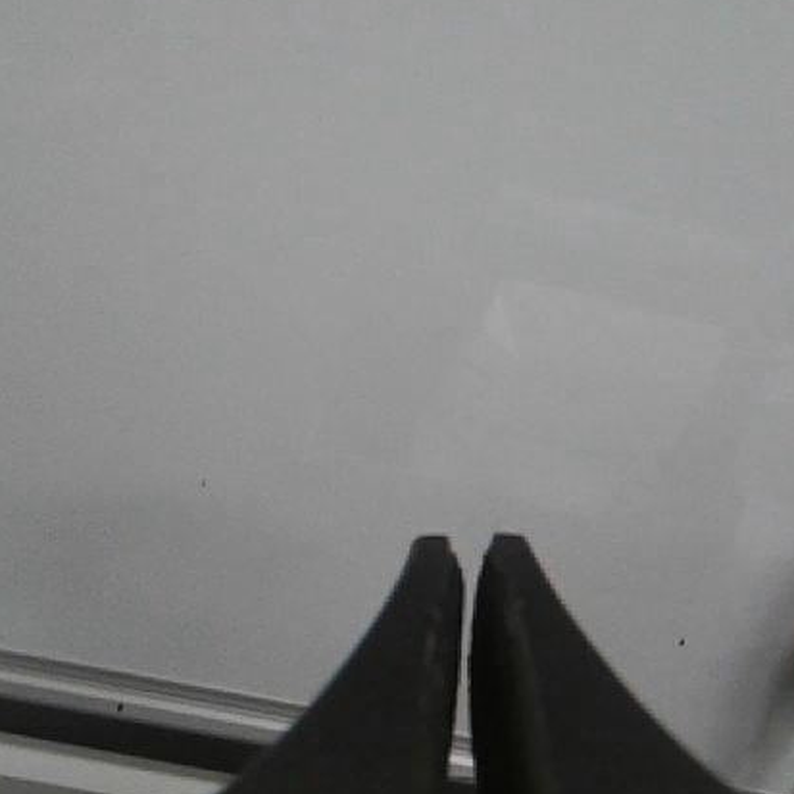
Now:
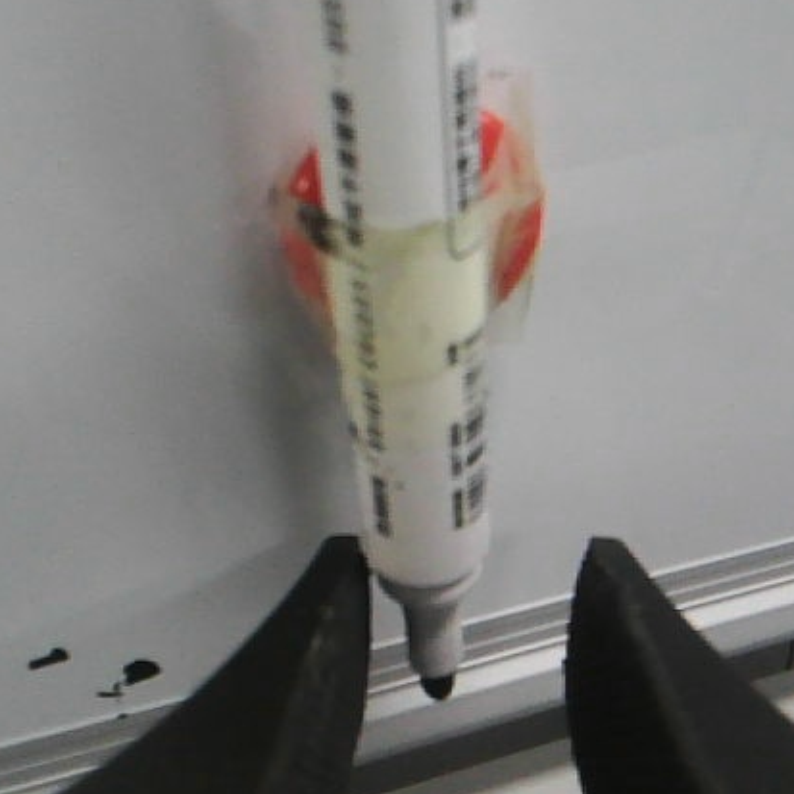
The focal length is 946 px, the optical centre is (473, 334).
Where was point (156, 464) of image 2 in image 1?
[723, 702]
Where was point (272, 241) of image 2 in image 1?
[793, 651]
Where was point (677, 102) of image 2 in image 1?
out of view
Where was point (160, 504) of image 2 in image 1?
[716, 715]
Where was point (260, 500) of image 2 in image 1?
[745, 726]
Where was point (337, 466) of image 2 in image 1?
[774, 725]
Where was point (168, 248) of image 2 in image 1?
[764, 644]
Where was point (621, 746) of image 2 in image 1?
on the gripper
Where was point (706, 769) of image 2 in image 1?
on the gripper
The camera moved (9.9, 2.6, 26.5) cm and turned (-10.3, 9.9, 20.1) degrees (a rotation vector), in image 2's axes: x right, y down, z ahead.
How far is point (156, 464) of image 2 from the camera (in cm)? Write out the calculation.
Match in image 1: (723, 702)
Lens distortion: small
Corrected for the turn = (723, 702) rotated by (10.3, -9.9, -20.1) degrees = (623, 439)
Disparity in x = 623 - 156 = 467 px
Pixels from centre = 623 - 473 = 150 px
Depth = (focal length * move right - pixels from centre * move ahead) / disparity = (946 * 9.9 - 150 * 26.5) / 467 = (9365.4 - 3975) / 467 = 5390.4 / 467 = 11.5 cm
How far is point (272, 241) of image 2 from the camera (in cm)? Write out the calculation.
Match in image 1: (793, 651)
Lens distortion: small
Corrected for the turn = (793, 651) rotated by (10.3, -9.9, -20.1) degrees = (668, 373)
Disparity in x = 668 - 272 = 396 px
Pixels from centre = 668 - 473 = 195 px
Depth = (focal length * move right - pixels from centre * move ahead) / disparity = (946 * 9.9 - 195 * 26.5) / 396 = (9365.4 - 5167.5) / 396 = 4197.9 / 396 = 10.6 cm
